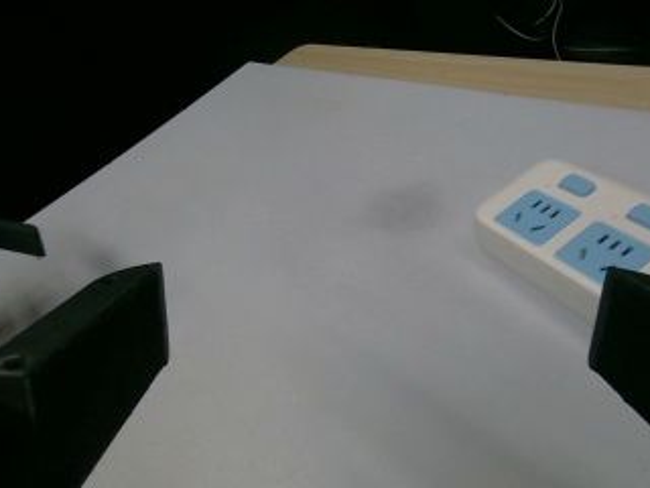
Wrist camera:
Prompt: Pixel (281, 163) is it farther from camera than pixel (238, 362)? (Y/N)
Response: Y

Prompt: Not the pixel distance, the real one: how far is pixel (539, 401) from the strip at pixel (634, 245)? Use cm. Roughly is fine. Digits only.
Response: 9

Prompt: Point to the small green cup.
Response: Small green cup not visible

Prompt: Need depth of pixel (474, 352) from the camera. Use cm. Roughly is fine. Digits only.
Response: 23

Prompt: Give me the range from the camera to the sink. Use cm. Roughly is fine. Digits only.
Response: Sink not found

